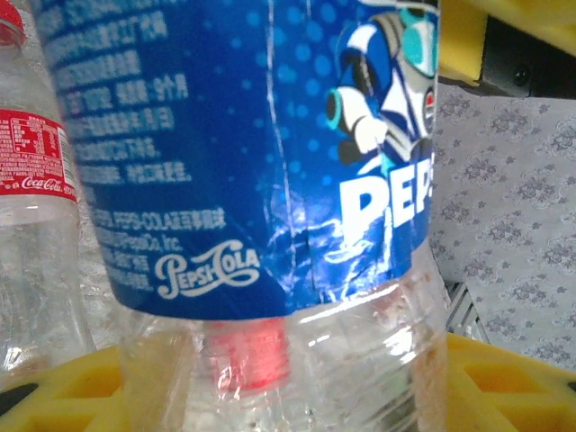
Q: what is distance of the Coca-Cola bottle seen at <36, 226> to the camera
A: 225mm
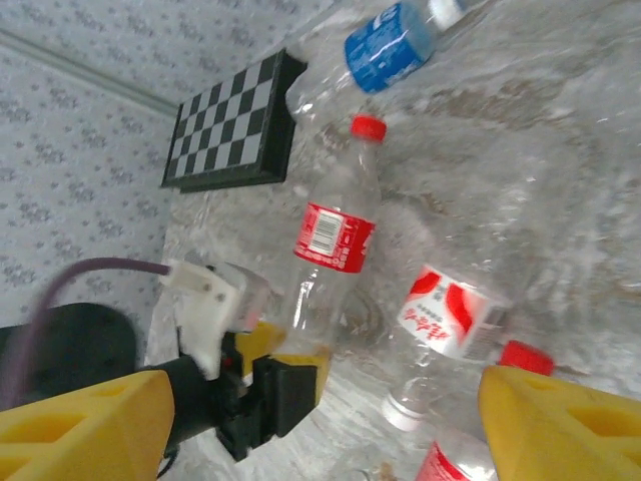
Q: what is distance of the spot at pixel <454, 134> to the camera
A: 358mm
